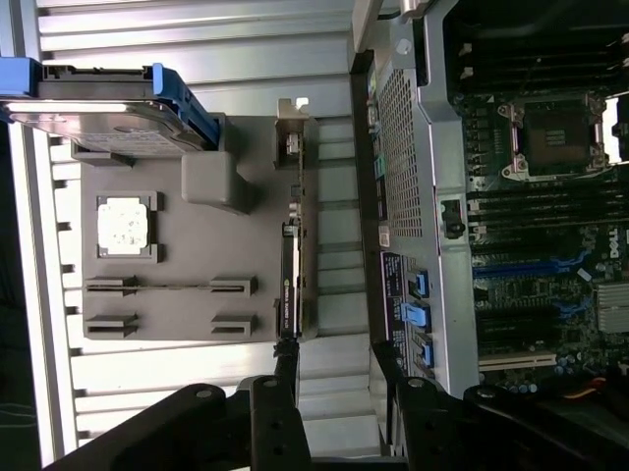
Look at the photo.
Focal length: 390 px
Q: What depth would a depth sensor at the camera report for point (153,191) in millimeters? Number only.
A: 344
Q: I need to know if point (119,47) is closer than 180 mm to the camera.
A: No.
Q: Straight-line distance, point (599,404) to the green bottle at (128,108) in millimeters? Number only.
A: Not visible.
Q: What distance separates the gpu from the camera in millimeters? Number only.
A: 284
